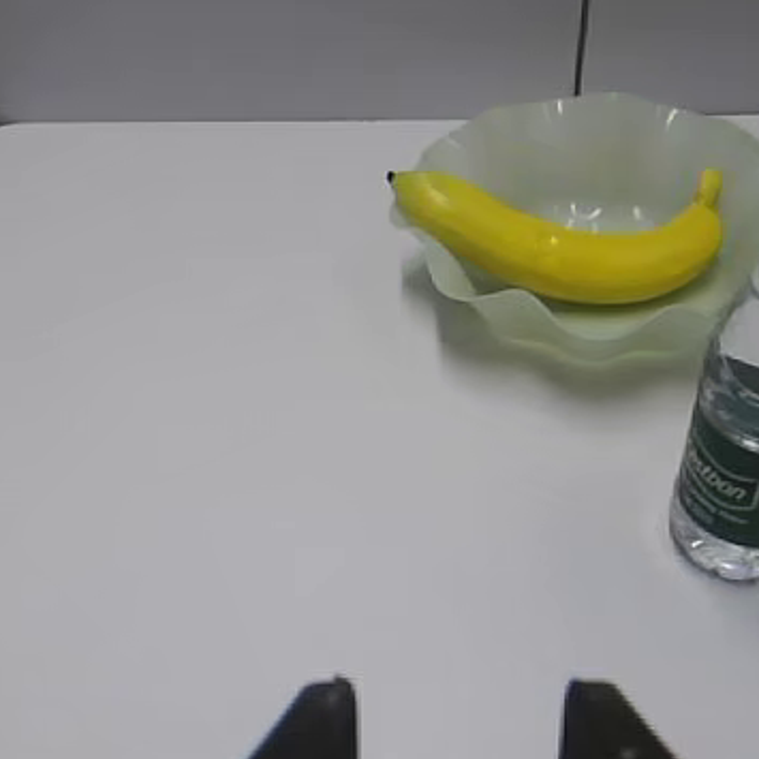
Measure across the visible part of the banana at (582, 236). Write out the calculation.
Real span: about 15.2 cm
Opposite edges: (437, 238), (721, 236)
Apparent span = sqrt((721 - 437)^2 + (238 - 236)^2) = 284 px
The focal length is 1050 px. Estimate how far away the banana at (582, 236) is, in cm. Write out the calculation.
Depth = focal length * real span / apparent span = 1050 * 15.2 / 284 = 56.2 cm
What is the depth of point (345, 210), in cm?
63.3
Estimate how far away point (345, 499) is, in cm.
47.3
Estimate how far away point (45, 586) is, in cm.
44.0
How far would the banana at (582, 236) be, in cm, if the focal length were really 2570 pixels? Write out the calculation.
Depth = focal length * real span / apparent span = 2570 * 15.2 / 284 = 137.5 cm
